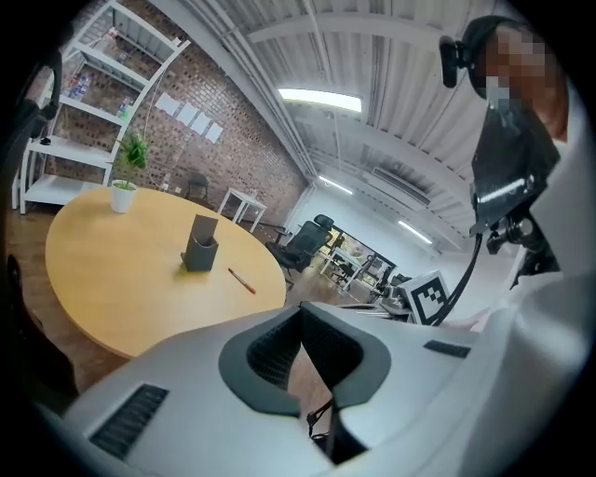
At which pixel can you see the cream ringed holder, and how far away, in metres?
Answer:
I don't see the cream ringed holder anywhere in the frame.
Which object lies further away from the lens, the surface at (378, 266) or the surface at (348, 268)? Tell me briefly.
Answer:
The surface at (378, 266) is further.
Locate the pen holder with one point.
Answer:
(200, 247)
